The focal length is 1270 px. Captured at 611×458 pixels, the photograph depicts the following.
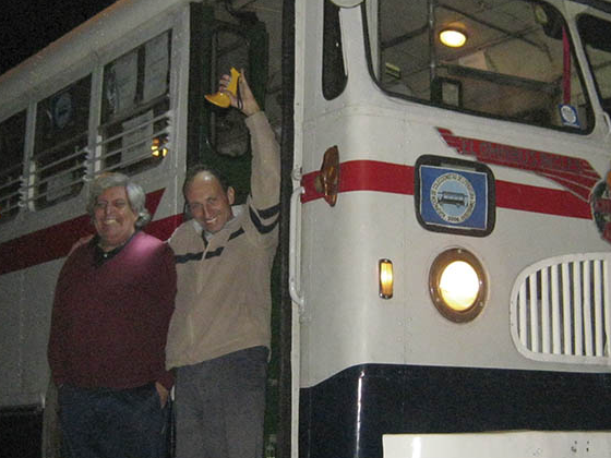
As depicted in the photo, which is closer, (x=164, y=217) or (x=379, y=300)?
(x=379, y=300)

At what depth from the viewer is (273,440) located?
5.93 m

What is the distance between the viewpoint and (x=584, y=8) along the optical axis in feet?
20.4

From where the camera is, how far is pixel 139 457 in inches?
225

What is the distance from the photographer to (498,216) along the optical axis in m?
5.55

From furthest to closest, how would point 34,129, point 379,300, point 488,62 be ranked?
point 34,129 > point 488,62 > point 379,300

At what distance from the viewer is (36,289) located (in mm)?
7626

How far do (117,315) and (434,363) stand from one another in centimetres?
144

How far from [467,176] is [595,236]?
76 centimetres

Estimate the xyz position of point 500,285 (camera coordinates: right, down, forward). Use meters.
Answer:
(0.85, 0.24, 5.51)

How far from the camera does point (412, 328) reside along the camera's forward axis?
5.22m

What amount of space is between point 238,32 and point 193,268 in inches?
56.5

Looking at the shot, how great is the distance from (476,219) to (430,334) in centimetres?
57

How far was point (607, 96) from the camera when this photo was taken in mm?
6271

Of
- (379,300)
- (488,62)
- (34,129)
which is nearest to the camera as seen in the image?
(379,300)

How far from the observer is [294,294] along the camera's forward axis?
5396 mm

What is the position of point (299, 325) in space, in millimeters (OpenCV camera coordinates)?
(-25, 410, 5365)

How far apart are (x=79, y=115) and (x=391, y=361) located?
2997 millimetres

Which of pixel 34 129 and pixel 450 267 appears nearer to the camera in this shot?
pixel 450 267

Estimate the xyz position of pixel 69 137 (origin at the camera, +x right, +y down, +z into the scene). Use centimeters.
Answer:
(-138, -53, 742)

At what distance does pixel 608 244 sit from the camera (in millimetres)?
5890

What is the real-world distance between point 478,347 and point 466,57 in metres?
1.44

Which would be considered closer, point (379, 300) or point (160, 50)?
point (379, 300)
